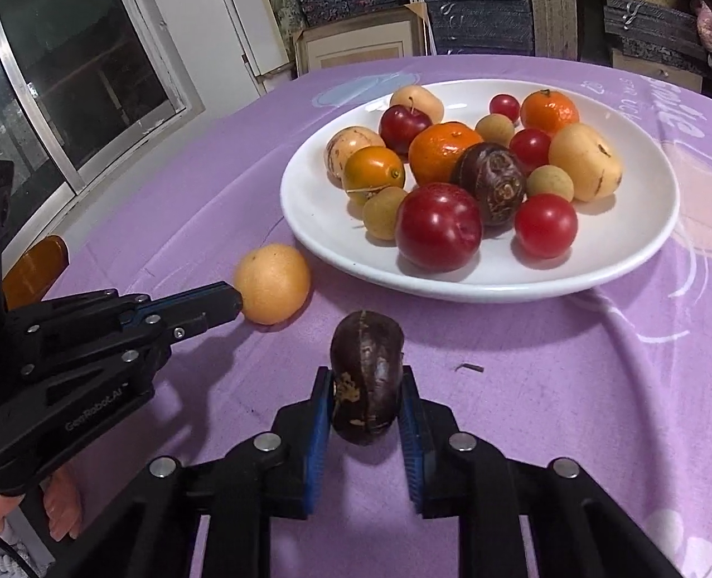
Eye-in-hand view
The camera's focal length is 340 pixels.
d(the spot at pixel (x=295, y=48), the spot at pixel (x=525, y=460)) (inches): 67.4
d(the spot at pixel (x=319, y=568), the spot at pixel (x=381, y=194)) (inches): 7.0
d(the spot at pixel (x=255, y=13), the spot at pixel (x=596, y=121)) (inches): 62.4
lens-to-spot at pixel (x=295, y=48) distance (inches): 50.9
